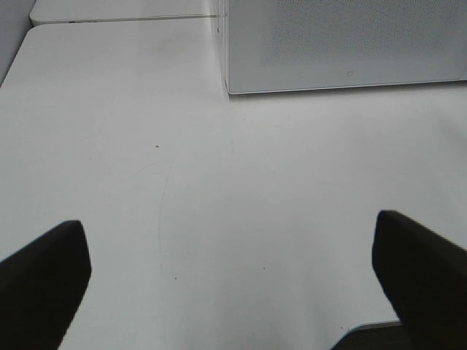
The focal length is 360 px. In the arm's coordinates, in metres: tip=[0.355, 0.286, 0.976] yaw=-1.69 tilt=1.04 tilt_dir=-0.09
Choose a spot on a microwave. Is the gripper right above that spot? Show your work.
Microwave: pixel (279, 45)
Spot straight below the gripper: below the picture
Error right in the picture ≈ 0.060 m
Error up in the picture ≈ 0.360 m
Picture right, in the arm's axes = (cos(yaw), sin(yaw)) = (cos(-1.69), sin(-1.69)) = (-0.119, -0.993)
Picture up, in the arm's axes = (-sin(yaw), cos(yaw)) = (0.993, -0.119)
Move = error right × picture right + error up × picture up = 0.060 × (-0.119, -0.993) + 0.360 × (0.993, -0.119) = (0.350, -0.102) m
New position = tip + move = (0.355, 0.286) + (0.350, -0.102) = (0.705, 0.184) m
Distance to move = √(0.350² + (-0.102)²) = 0.365 m
Lined up (within 0.02 m)? 0.365 ≥ 0.02, so no
